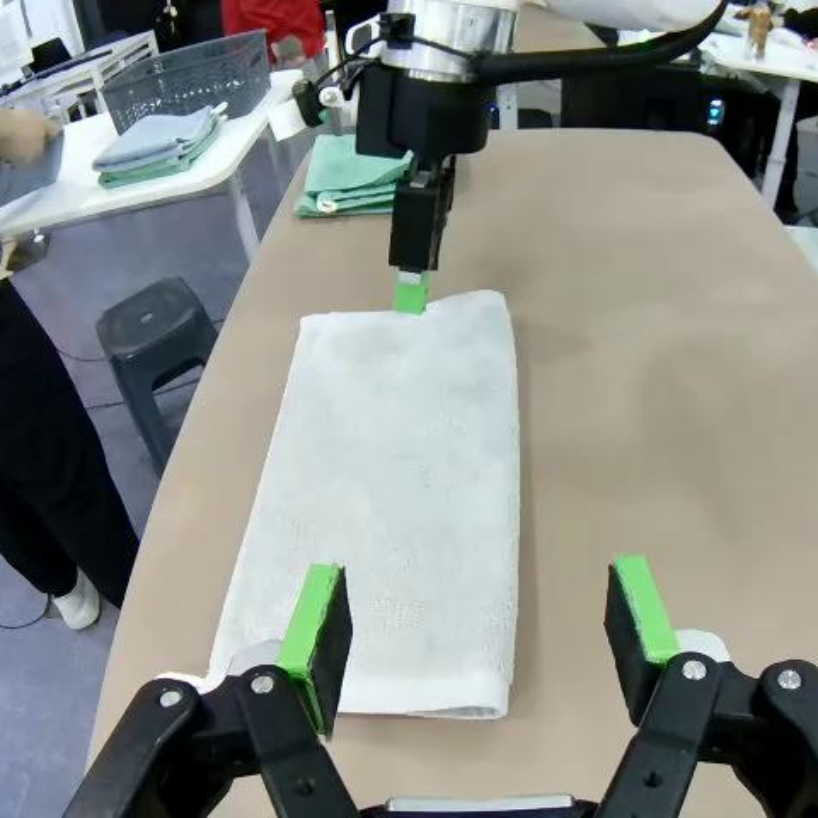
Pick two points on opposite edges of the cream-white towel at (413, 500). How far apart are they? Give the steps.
Actual size: about 18.4 cm
Opposite edges: (257, 493), (519, 506)
Apparent size = sqrt((519 - 257)^2 + (506 - 493)^2) = 262 px
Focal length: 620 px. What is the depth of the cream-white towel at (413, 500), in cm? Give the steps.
Distance from the camera = focal length * actual size / apparent size = 620 * 18.4 / 262 = 43.5 cm
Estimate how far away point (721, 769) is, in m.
0.28
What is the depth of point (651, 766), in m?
0.08
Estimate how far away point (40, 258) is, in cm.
249.0
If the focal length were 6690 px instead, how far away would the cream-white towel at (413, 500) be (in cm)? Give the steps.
Distance from the camera = focal length * actual size / apparent size = 6690 * 18.4 / 262 = 469.8 cm
